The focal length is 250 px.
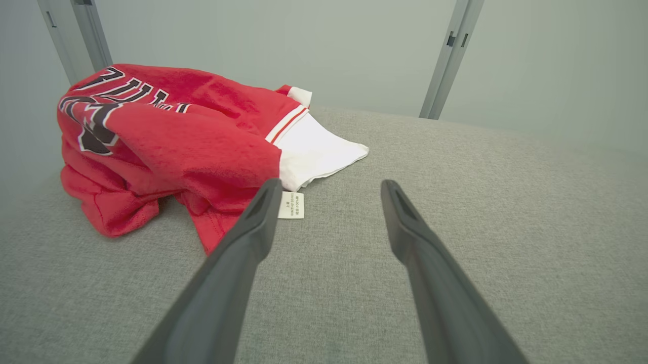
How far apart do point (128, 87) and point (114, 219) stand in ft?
0.558

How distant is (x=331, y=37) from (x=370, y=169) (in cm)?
53.1

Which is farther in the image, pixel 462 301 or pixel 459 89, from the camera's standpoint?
pixel 459 89

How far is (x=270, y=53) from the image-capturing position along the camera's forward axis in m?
0.702

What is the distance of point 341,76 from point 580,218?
62.6 cm

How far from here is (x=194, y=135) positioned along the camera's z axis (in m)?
0.183

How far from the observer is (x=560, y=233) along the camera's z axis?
0.241 m

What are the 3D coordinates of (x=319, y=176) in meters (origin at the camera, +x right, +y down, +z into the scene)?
(-0.004, 0.003, 0.267)

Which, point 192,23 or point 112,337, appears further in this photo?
point 192,23

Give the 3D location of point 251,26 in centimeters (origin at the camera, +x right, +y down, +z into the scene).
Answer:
(-19.5, -40.1, 66.3)

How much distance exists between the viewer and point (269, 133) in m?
0.313

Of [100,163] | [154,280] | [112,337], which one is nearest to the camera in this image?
[112,337]

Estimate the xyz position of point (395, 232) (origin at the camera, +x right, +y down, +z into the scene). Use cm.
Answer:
(2.5, 2.0, 8.4)

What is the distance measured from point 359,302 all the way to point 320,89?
678 millimetres

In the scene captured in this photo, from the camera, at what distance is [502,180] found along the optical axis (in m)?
0.303

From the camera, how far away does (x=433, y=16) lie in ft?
2.091

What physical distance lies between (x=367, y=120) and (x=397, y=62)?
0.387 meters

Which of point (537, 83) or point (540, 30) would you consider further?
point (537, 83)

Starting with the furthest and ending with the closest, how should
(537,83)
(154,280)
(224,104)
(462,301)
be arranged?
1. (537,83)
2. (224,104)
3. (154,280)
4. (462,301)

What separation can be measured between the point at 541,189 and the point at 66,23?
42.18 inches

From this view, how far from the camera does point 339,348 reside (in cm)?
15.9

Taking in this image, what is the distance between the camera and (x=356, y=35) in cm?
66.9

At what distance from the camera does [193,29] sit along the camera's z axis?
670 millimetres
